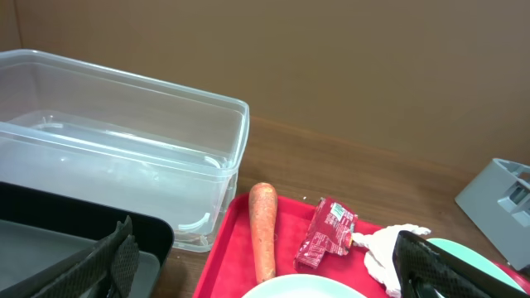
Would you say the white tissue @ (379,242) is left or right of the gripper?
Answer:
right
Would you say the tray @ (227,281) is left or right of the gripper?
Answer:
left
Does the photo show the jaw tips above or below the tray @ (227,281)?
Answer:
above
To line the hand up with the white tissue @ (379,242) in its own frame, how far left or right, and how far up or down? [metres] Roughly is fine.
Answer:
right 0.14 metres; down 0.17 metres
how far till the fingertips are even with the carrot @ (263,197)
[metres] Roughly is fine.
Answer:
0.19 metres
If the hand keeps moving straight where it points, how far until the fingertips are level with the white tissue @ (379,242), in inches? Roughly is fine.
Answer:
6 inches
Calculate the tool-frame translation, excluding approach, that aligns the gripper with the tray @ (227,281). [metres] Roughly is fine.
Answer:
left 0.04 metres; down 0.16 metres
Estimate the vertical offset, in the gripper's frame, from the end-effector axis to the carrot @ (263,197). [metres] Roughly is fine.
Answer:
down 0.12 metres
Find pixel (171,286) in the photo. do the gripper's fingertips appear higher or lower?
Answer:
higher
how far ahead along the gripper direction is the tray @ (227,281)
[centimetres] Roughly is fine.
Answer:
11 centimetres
